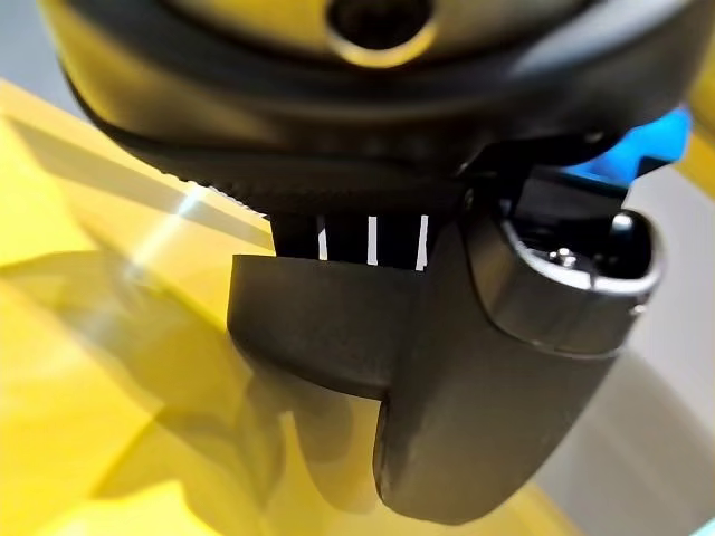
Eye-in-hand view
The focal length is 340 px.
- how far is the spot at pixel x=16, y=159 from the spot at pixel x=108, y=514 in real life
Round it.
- 11 centimetres
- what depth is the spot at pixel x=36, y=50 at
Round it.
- 15 centimetres
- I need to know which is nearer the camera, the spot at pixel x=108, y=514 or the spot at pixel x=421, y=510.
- the spot at pixel x=108, y=514
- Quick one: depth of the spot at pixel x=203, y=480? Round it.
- 8 centimetres
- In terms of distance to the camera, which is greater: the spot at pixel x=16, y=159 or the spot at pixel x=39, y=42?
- the spot at pixel x=39, y=42
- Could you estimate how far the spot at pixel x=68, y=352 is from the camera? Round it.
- 8 centimetres
